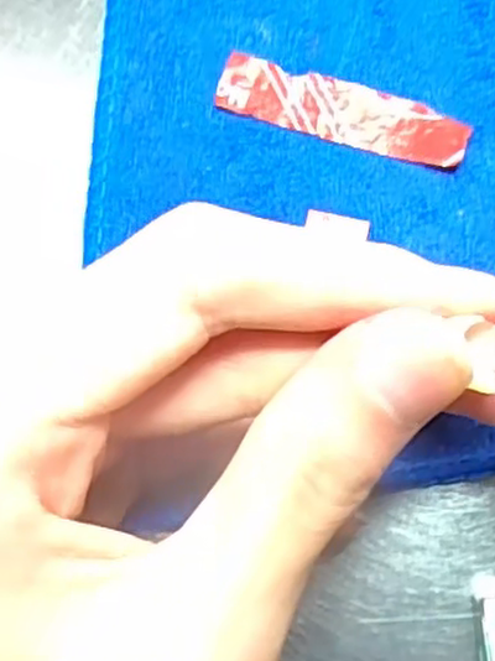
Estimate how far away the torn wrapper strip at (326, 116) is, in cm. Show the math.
Opposite edges: (218, 79), (467, 146)
Real span ≈ 5.9 cm
Span in the image = sqrt((467 - 218)^2 + (146 - 79)^2) = 258 px
Focal length ≈ 860 px
Distance from the camera = focal length * real span / span in the image = 860 * 5.9 / 258 = 19.7 cm
